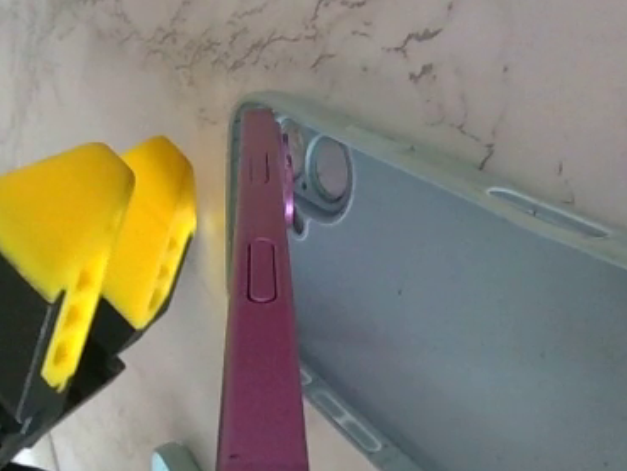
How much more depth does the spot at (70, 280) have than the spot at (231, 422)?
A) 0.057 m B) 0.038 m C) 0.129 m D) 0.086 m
D)
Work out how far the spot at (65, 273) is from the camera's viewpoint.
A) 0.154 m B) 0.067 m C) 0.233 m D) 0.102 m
A)
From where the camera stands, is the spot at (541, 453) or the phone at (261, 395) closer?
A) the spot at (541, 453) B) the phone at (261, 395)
B)
